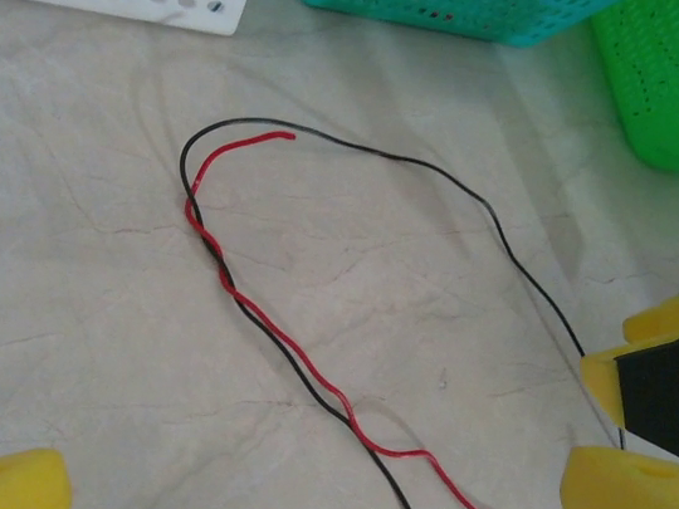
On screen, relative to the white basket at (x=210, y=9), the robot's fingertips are lower.
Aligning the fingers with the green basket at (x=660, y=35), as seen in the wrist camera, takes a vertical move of 8.1 centimeters up.
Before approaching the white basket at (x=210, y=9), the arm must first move 5.2 centimeters to the left and 9.1 centimeters up.
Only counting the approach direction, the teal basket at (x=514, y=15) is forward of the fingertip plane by 29.4 centimeters.
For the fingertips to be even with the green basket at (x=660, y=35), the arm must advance 30.5 centimeters.
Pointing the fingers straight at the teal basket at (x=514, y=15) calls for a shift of 13.2 centimeters to the right and 9.2 centimeters up.
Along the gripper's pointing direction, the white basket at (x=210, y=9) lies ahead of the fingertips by 22.5 centimeters.
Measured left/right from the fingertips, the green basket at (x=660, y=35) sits 23.8 centimeters to the right.
